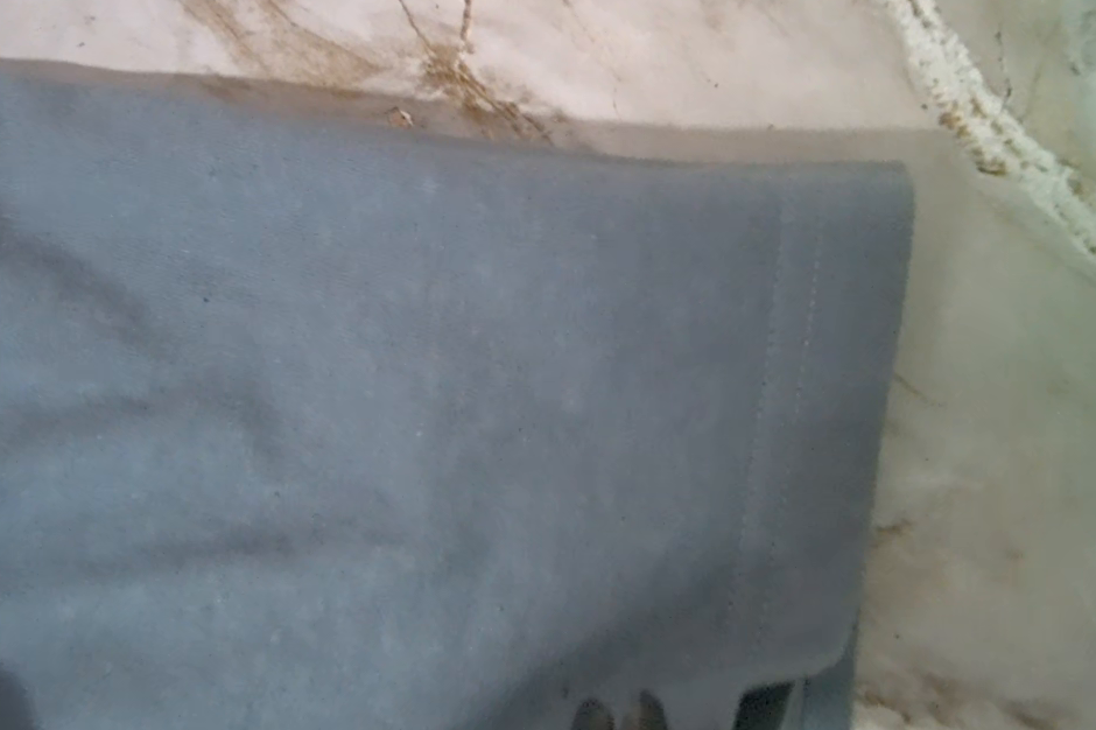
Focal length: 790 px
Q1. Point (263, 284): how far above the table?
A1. About 0.000 meters

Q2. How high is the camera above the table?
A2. About 0.150 meters

